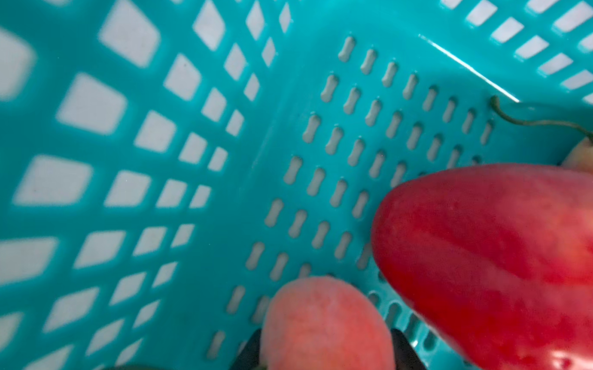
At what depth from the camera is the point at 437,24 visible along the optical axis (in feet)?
0.310

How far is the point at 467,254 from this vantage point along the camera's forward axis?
0.238ft

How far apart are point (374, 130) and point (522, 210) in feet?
0.170

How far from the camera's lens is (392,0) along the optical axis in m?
0.094

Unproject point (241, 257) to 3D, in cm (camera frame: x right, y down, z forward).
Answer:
(-1.8, 2.2, 10.0)

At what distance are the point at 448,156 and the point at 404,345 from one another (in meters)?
0.064

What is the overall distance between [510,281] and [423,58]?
75 mm

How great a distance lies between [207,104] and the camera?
67mm

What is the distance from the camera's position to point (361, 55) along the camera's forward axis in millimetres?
101

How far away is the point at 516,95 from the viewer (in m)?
0.101

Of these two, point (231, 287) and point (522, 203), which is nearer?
point (522, 203)

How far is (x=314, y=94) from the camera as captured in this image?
100 mm

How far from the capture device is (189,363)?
99mm

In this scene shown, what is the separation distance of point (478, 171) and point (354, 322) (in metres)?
0.054

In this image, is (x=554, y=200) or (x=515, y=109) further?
(x=515, y=109)

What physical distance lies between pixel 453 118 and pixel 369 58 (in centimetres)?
3.9

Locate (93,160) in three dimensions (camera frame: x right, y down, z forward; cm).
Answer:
(-2.9, -0.3, 4.7)

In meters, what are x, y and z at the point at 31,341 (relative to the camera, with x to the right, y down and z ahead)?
(-0.041, 0.023, 0.051)

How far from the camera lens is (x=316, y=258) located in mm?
102

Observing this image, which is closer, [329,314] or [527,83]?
[329,314]
